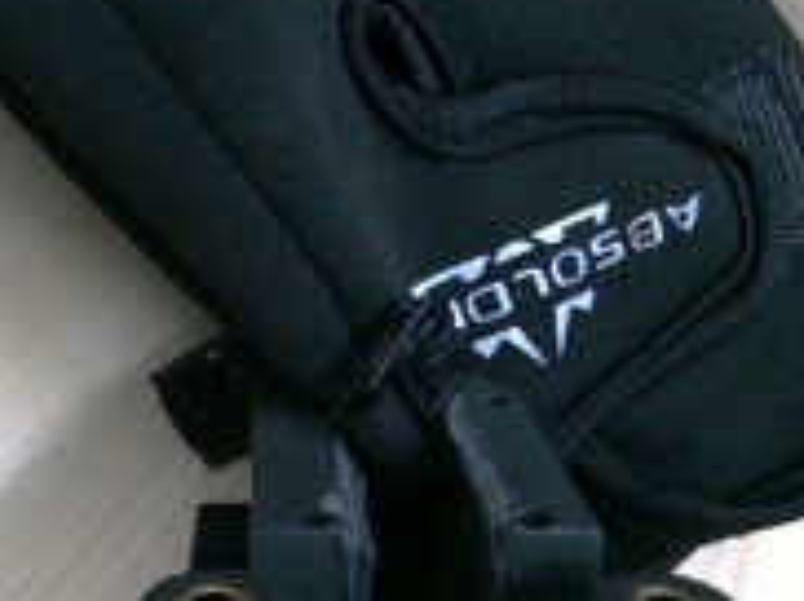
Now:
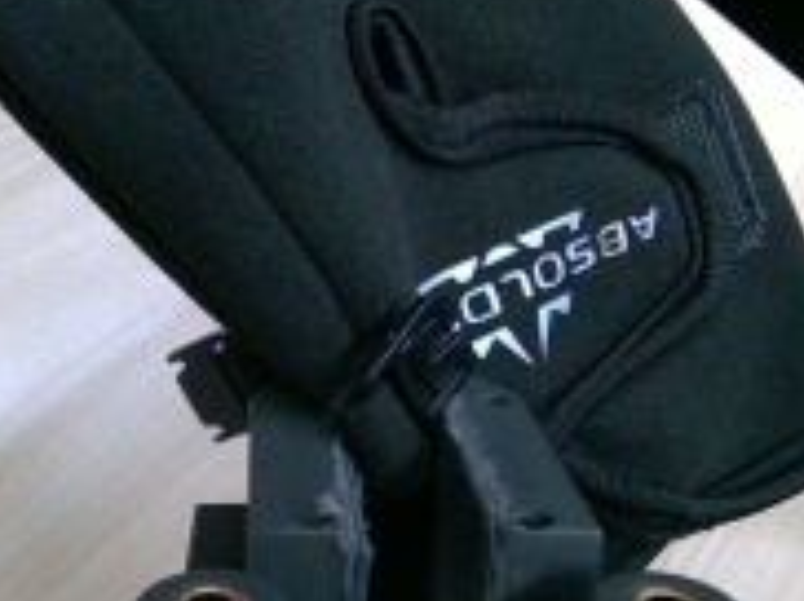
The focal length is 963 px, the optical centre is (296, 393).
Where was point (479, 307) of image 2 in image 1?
moved
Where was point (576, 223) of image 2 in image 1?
moved
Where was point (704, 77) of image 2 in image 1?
moved
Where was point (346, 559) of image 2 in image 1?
on the gripper
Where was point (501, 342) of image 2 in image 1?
moved
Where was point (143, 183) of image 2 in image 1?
on the gripper
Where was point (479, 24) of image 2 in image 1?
moved
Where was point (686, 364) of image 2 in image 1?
moved
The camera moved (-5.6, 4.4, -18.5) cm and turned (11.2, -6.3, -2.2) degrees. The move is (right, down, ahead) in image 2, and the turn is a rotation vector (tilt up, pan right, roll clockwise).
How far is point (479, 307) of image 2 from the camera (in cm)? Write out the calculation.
In image 1: it moved, so can't triangulate
Depth ≈ 9.4 cm
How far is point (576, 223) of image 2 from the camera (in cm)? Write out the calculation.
In image 1: it moved, so can't triangulate
Depth ≈ 9.8 cm
